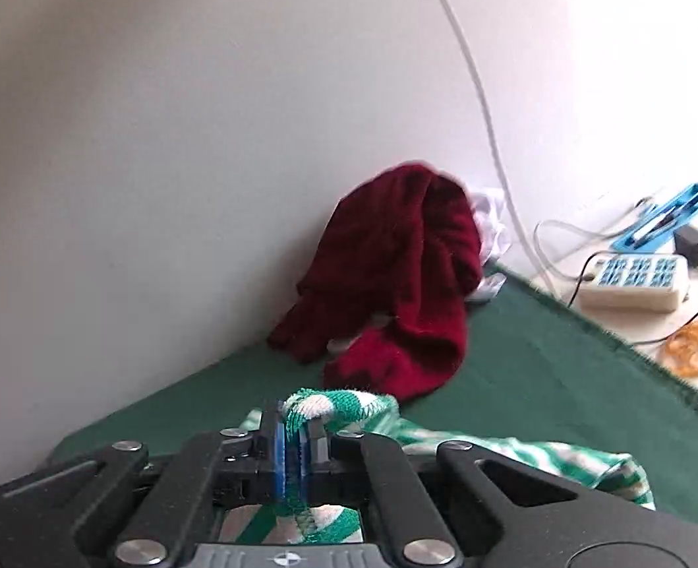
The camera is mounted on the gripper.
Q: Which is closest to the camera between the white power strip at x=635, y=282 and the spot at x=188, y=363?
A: the white power strip at x=635, y=282
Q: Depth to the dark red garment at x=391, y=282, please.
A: 0.594 m
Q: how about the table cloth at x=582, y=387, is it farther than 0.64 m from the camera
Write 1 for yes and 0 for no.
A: 0
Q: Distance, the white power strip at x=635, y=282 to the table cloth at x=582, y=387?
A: 0.330 m
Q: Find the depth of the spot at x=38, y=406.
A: 0.714 m
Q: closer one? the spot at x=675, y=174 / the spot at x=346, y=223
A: the spot at x=346, y=223
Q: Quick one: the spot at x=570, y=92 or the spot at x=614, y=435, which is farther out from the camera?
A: the spot at x=570, y=92
